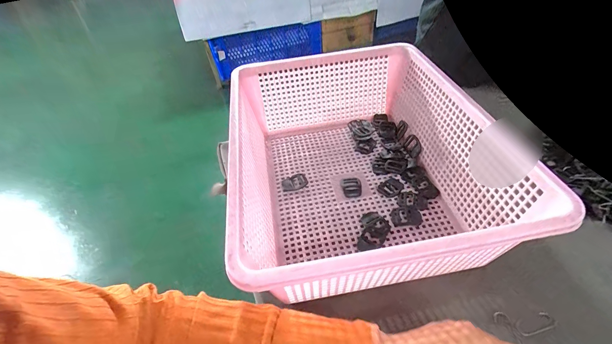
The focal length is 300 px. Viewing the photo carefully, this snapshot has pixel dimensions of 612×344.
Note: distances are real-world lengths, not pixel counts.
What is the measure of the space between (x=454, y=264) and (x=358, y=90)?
344 mm

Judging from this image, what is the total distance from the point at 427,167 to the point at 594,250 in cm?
21.1

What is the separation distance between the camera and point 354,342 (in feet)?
0.76

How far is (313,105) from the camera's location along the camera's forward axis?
1.836ft

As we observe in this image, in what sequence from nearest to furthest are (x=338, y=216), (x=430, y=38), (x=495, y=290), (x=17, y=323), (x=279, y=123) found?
(x=17, y=323) → (x=495, y=290) → (x=338, y=216) → (x=279, y=123) → (x=430, y=38)

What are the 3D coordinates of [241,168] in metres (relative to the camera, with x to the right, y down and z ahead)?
(-0.073, -0.004, 0.331)

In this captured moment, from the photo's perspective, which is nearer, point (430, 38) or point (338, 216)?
point (338, 216)

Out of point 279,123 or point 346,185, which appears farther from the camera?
point 279,123

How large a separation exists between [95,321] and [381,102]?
0.53 meters

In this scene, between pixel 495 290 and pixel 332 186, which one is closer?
pixel 495 290

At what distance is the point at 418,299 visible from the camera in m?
0.34

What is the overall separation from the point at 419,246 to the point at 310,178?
0.851 ft

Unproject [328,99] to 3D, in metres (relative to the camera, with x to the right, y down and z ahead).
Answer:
(0.042, -0.137, 0.558)

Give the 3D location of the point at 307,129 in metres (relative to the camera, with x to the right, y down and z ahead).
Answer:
(0.003, -0.083, 0.574)

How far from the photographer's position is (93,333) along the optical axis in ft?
0.67

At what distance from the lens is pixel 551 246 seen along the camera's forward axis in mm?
346

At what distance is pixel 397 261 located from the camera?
231 millimetres

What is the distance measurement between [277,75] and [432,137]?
27.9cm

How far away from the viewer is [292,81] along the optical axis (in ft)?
1.73

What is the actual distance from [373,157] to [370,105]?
0.13 meters

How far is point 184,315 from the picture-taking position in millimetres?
249

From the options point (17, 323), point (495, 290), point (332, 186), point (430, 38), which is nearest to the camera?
point (17, 323)

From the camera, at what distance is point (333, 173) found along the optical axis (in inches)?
19.03
